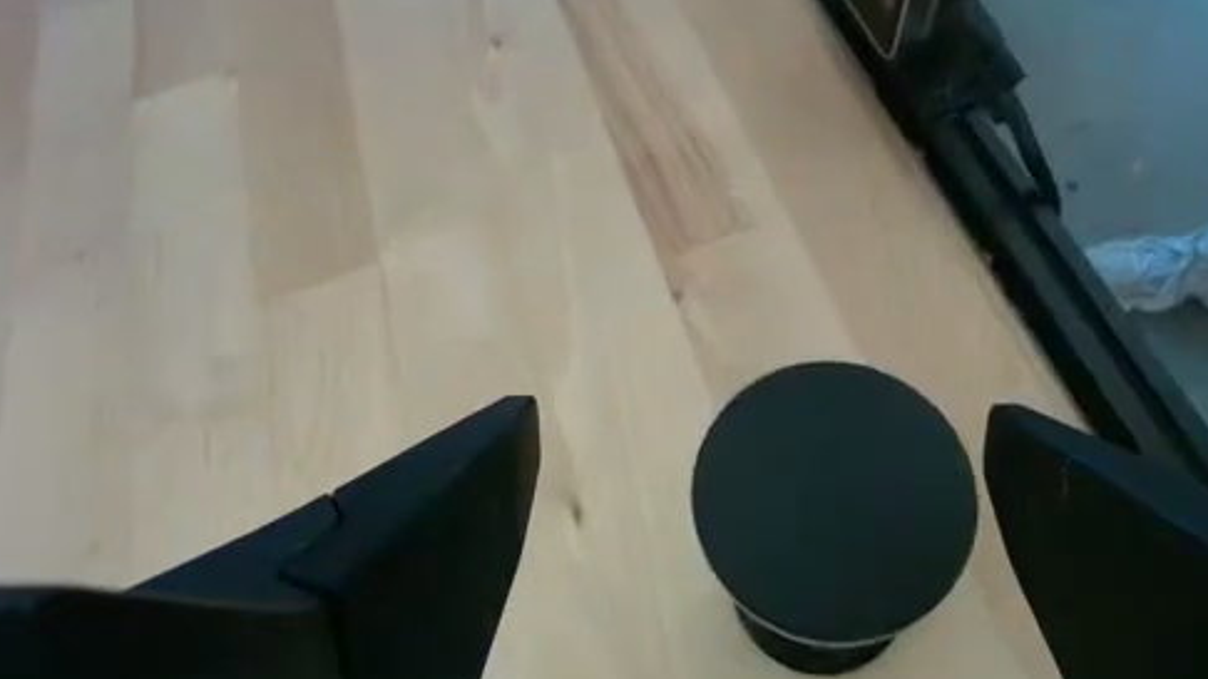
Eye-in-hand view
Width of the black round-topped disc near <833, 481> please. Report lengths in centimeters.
4.5 centimeters
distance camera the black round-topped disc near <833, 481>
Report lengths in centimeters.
13.2 centimeters
